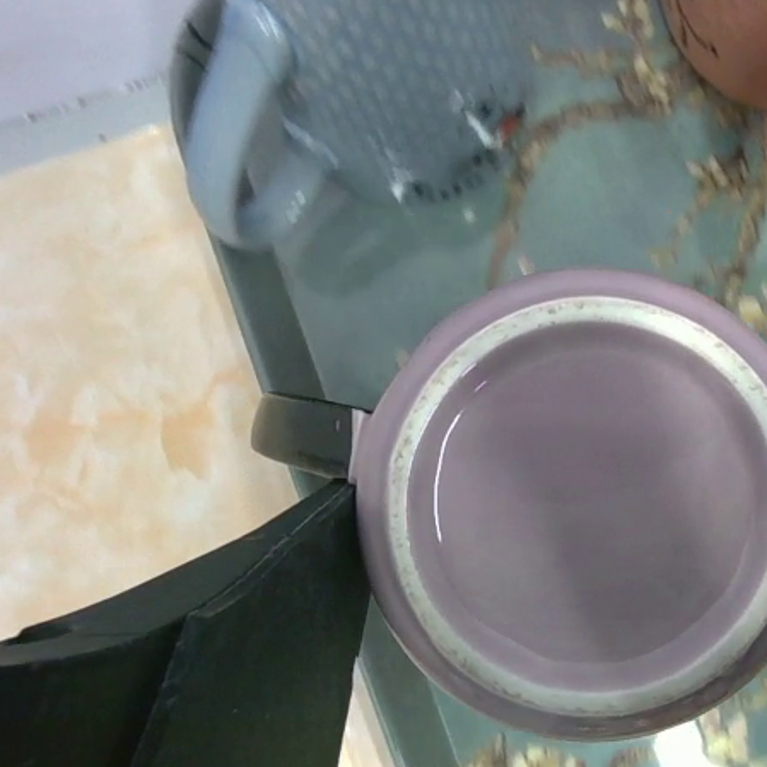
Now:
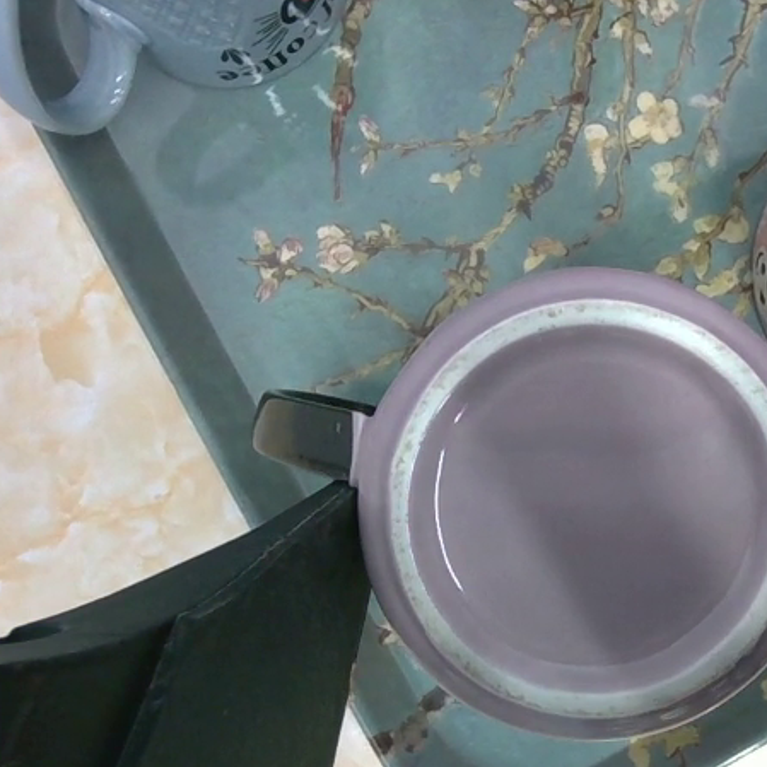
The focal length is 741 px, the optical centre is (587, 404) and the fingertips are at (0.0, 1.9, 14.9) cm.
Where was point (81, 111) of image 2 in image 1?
[259, 226]
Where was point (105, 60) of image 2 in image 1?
[292, 182]
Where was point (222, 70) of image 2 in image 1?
[402, 196]
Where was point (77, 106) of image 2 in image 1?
[256, 220]
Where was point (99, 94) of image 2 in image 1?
[278, 211]
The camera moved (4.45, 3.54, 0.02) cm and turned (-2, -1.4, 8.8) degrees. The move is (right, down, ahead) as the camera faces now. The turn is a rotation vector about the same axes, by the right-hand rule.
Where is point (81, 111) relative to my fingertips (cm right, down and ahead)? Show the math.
Same point in image 1: (259, 226)
Lens distortion: small
With the camera's turn undone = (259, 226) rotated by (2, 1.4, -8.8) degrees = (253, 252)
Parallax in x = 253 - 81 = 172 px
Pixels from centre = 253 - 587 = -334 px
Depth = (focal length * move right - pixels from centre * move ahead) / parallax = (741 * 4.45 - (-334) * 0.02) / 172 = (3297.45 - (-6.68)) / 172 = 3304.13 / 172 = 19.2 cm
Right of the camera ≈ -13.3 cm
Down from the camera ≈ -7.7 cm
Offset = (right, down, depth) - fingertips = (-13.3, -7.7, 19.2) - (0.0, 1.9, 14.9) = (-13.3, -9.6, 4.3) cm
Between the fingers? no
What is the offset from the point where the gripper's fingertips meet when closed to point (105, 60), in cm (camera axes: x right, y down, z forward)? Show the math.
Same point in image 1: (292, 182)
Lens distortion: small
With the camera's turn undone = (292, 182) rotated by (2, 1.4, -8.8) degrees = (278, 203)
Parallax in x = 278 - 105 = 173 px
Pixels from centre = 278 - 587 = -309 px
Depth = (focal length * move right - pixels from centre * move ahead) / parallax = (741 * 4.45 - (-309) * 0.02) / 173 = (3297.45 - (-6.18)) / 173 = 3303.63 / 173 = 19.1 cm
Right of the camera ≈ -12.6 cm
Down from the camera ≈ -9.0 cm
Offset = (right, down, depth) - fingertips = (-12.6, -9.0, 19.1) - (0.0, 1.9, 14.9) = (-12.6, -10.9, 4.2) cm
Between the fingers? no
